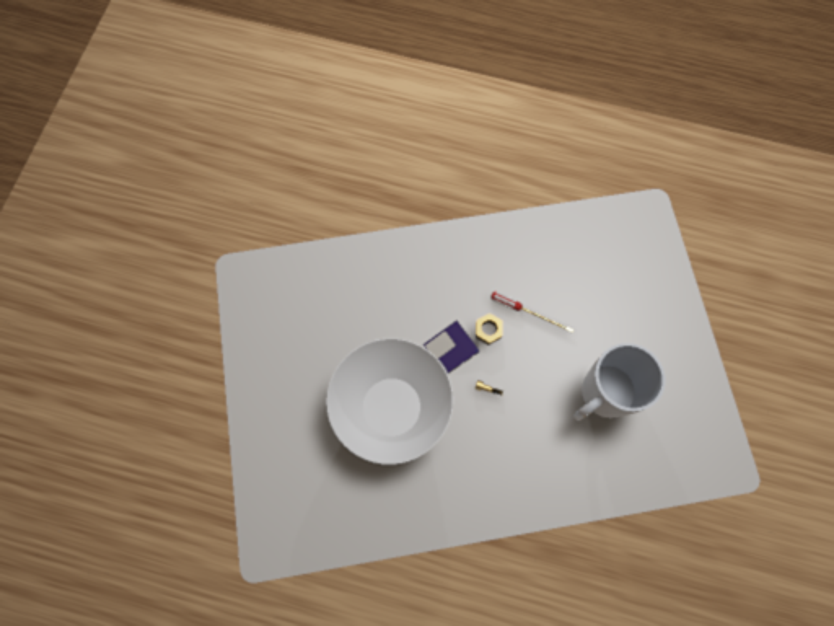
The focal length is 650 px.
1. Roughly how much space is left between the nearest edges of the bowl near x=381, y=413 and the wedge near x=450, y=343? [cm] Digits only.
3.5
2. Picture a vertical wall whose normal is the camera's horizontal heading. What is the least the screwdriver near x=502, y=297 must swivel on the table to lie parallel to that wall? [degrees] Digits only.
26
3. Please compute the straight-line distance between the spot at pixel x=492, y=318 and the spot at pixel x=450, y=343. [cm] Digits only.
6.0
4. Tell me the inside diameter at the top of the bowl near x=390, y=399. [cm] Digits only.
14.0
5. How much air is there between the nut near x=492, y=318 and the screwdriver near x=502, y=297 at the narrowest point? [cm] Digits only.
2.1
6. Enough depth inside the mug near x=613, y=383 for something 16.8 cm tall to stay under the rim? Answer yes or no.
No
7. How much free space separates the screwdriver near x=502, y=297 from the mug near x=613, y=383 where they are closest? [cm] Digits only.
4.9
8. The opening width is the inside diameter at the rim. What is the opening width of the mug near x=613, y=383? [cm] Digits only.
7.0
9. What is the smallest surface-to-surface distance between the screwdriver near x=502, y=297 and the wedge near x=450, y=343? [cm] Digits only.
5.3
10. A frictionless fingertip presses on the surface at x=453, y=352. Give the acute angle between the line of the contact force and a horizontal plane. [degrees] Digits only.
79
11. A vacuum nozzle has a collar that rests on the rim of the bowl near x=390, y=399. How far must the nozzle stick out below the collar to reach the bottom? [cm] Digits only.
5.2
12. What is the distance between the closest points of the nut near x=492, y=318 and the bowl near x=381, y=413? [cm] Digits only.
7.6
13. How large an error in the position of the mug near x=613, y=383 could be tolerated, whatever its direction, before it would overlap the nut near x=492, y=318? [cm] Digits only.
11.0
